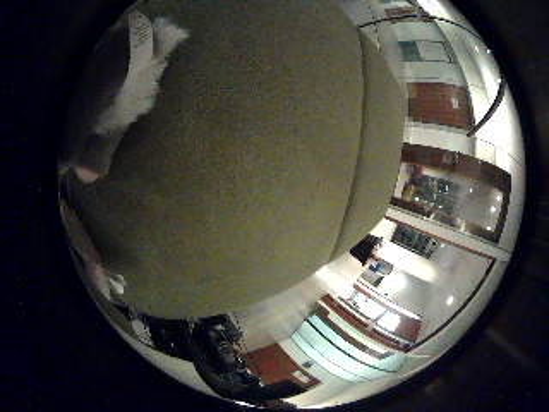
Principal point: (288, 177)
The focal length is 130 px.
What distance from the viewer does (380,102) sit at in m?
0.283

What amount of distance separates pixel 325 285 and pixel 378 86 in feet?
7.042

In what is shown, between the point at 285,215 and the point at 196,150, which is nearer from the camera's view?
the point at 196,150

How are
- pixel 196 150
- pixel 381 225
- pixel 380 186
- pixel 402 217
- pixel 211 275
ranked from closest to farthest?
pixel 196 150 < pixel 211 275 < pixel 380 186 < pixel 402 217 < pixel 381 225

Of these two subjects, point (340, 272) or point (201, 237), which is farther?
point (340, 272)

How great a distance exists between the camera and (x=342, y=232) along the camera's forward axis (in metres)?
0.303

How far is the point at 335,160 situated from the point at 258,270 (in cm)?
21.8

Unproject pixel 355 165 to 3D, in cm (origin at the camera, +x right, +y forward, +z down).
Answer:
(13.9, 25.8, -2.2)

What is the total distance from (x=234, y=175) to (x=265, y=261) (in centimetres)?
14.3

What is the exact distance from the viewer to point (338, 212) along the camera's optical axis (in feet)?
0.857

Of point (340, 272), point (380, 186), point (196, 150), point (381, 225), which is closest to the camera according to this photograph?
point (196, 150)

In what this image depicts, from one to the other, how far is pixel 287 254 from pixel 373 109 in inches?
14.63

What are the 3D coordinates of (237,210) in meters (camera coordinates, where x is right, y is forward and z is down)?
(-0.058, 0.131, 0.037)

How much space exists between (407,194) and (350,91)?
202.22 inches

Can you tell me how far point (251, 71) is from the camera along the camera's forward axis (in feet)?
0.336

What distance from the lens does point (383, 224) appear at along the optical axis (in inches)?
100.68

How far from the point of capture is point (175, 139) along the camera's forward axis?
8.2cm

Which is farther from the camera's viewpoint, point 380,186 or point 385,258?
point 385,258

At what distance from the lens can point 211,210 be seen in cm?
11.4

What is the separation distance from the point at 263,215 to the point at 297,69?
18.6 centimetres

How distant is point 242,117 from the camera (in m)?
0.112

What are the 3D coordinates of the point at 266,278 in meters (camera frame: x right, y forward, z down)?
(-0.043, 0.186, 0.181)

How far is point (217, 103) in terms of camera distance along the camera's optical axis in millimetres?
95
